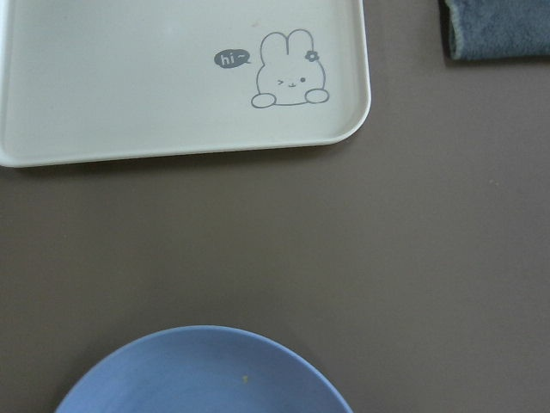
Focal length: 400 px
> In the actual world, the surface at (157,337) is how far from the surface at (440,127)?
251 mm.
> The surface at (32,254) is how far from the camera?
309 mm.
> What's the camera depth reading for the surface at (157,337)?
262 mm.
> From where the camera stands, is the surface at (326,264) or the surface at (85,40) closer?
The surface at (326,264).
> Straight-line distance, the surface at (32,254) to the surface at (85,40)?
181 mm.
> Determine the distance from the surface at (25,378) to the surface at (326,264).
239 mm.
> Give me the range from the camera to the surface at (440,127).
299 mm.
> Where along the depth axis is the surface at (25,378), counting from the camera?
294 mm.
